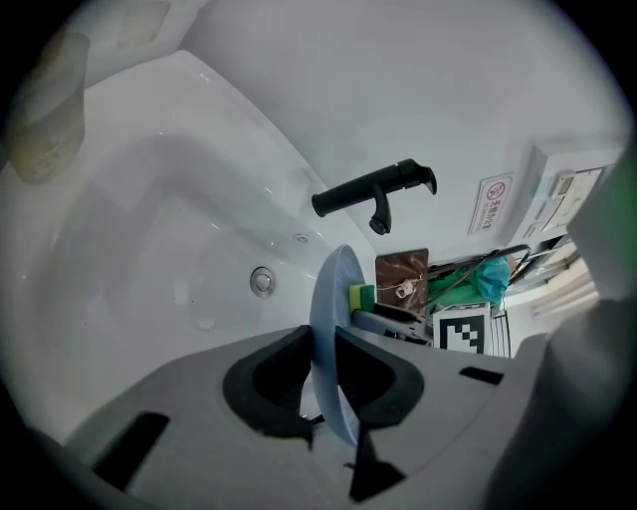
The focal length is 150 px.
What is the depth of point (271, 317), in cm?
29.3
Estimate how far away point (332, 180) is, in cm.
32.0
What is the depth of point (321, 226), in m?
0.289
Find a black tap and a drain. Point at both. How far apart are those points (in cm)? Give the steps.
Black tap: at (405, 174), depth ≈ 18.3 cm
Drain: at (262, 279), depth ≈ 29.1 cm
Gap in the image plane ≈ 28.9 cm
Depth gap = 29.1 - 18.3 = 10.8 cm
Distance = √(gap in the image plane² + depth gap²) = √(28.9² + 10.8²) = 30.9 cm
